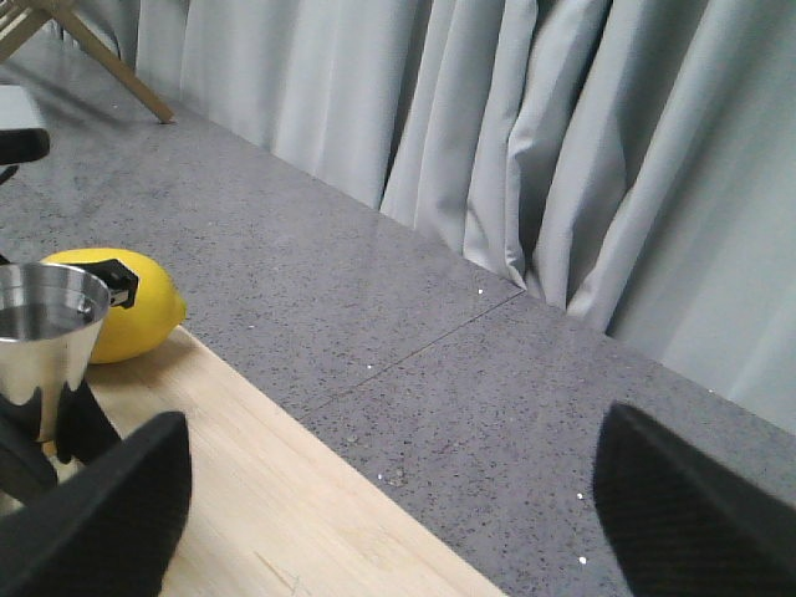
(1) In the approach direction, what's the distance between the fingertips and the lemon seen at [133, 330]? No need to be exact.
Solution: 8in
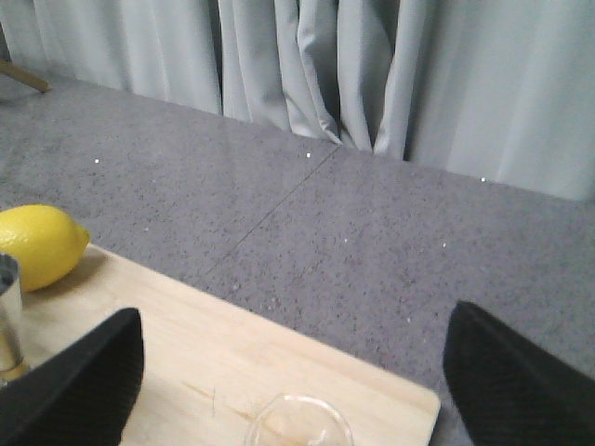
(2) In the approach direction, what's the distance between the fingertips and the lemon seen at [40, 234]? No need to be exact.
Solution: 8in
